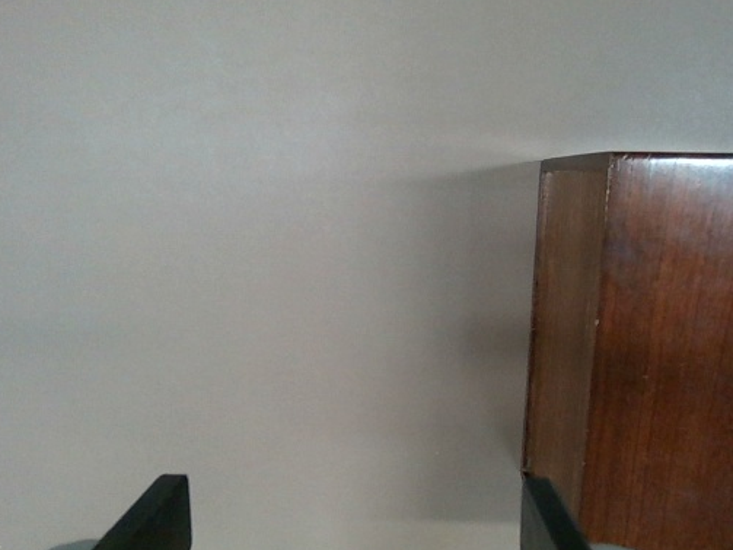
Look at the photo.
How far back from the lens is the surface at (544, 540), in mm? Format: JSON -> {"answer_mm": 122}
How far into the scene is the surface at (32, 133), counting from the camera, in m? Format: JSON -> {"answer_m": 0.613}
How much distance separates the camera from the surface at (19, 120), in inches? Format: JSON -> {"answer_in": 24.1}
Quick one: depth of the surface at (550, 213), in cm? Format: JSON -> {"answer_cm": 53.7}
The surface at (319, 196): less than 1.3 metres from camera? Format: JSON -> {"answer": true}
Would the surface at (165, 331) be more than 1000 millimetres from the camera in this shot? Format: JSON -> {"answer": false}
